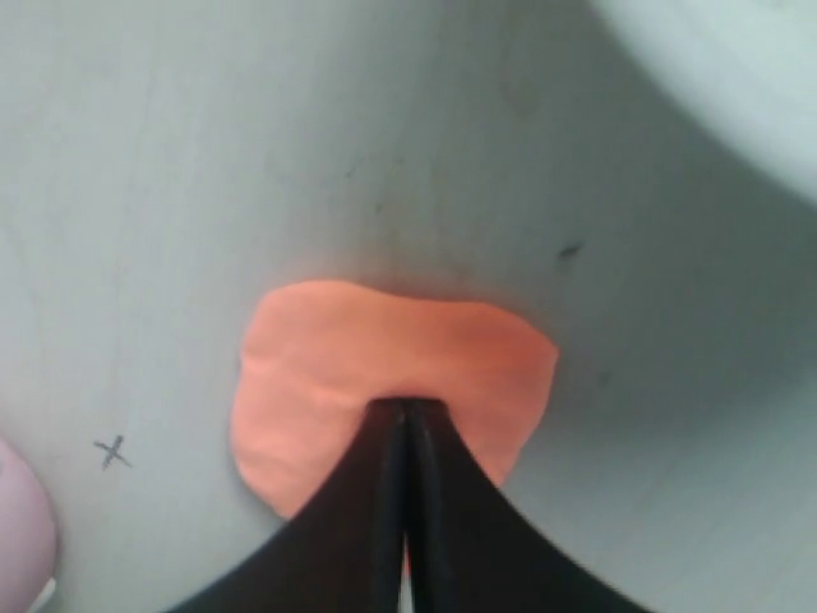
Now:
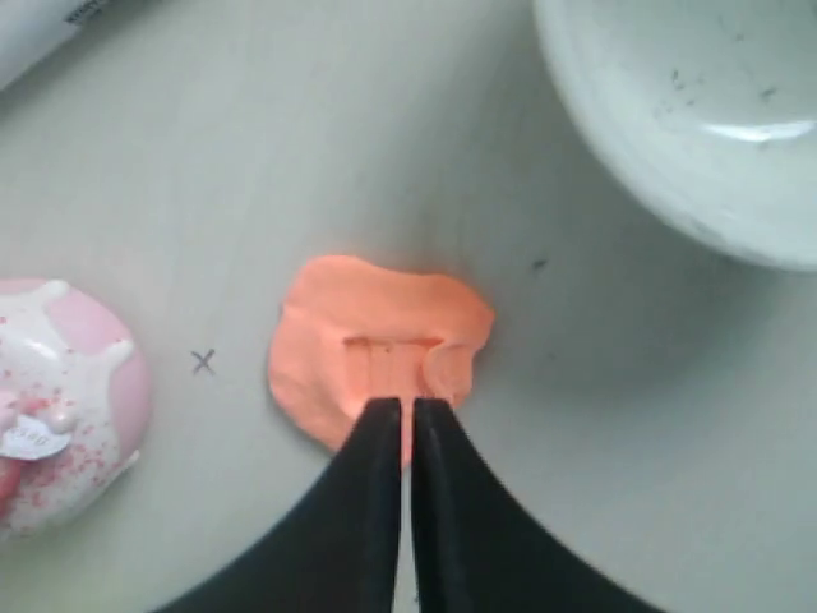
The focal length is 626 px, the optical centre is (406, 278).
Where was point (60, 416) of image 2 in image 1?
out of view
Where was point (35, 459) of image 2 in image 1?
out of view
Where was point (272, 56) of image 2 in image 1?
out of view
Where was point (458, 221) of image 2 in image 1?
[438, 207]
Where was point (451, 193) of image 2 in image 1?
[419, 166]
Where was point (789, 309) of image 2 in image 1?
out of view
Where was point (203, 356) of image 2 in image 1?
[110, 446]
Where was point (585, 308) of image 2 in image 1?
[649, 304]
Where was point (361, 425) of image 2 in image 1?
on the gripper
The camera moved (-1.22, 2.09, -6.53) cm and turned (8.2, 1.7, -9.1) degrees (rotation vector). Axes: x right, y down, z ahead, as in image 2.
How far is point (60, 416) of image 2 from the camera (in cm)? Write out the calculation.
In image 1: out of view, so can't triangulate
Depth by eye ≈ 15.8 cm
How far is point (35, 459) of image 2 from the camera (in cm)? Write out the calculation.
In image 1: out of view, so can't triangulate
Depth by eye ≈ 15.5 cm
